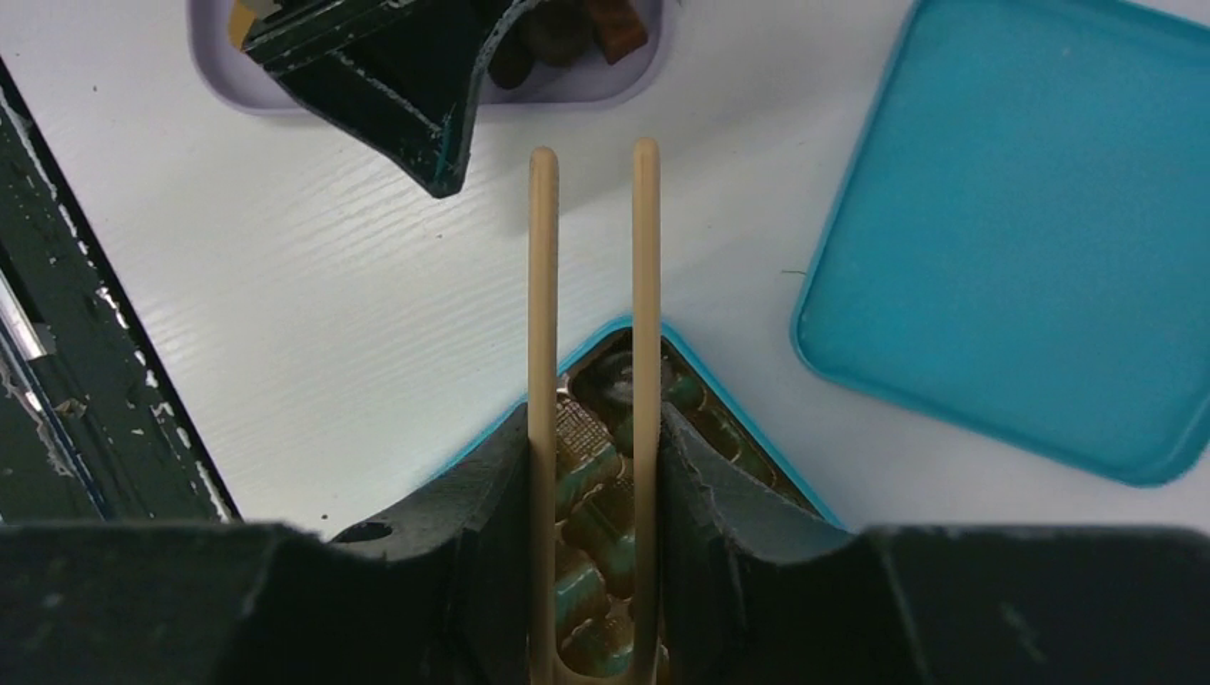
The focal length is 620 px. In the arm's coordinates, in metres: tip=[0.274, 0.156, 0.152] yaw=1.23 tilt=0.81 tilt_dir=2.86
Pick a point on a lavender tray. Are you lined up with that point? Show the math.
Lavender tray: at (594, 86)
Where the gripper would land if it went straight down: (613, 370)
Gap right in the picture ≈ -0.010 m
Gap up in the picture ≈ 0.125 m
Picture right, in the arm's axes = (cos(yaw), sin(yaw)) = (cos(1.23), sin(1.23)) = (0.334, 0.942)
Picture up, in the arm's axes = (-sin(yaw), cos(yaw)) = (-0.942, 0.334)
Move = gap right × picture right + gap up × picture up = -0.010 × (0.334, 0.942) + 0.125 × (-0.942, 0.334) = (-0.121, 0.032) m
Goal = tip + move = (0.274, 0.156) + (-0.121, 0.032) = (0.153, 0.188) m
Length of the move = √((-0.121)² + 0.032²) = 0.125 m
Lined up (within 0.02 m)? 0.125 ≥ 0.02, so no
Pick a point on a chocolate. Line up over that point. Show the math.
Chocolate: at (619, 32)
Where the gripper would land if it went straight down: (613, 370)
Gap right in the picture ≈ 0.002 m
Gap up in the picture ≈ 0.142 m
Picture right, in the arm's axes = (cos(yaw), sin(yaw)) = (cos(1.23), sin(1.23)) = (0.334, 0.942)
Picture up, in the arm's axes = (-sin(yaw), cos(yaw)) = (-0.942, 0.334)
Move = gap right × picture right + gap up × picture up = 0.002 × (0.334, 0.942) + 0.142 × (-0.942, 0.334) = (-0.133, 0.049) m
Goal = tip + move = (0.274, 0.156) + (-0.133, 0.049) = (0.141, 0.205) m
Length of the move = √((-0.133)² + 0.049²) = 0.142 m
Lined up to begin with (within 0.02 m)? 0.142 ≥ 0.02, so no
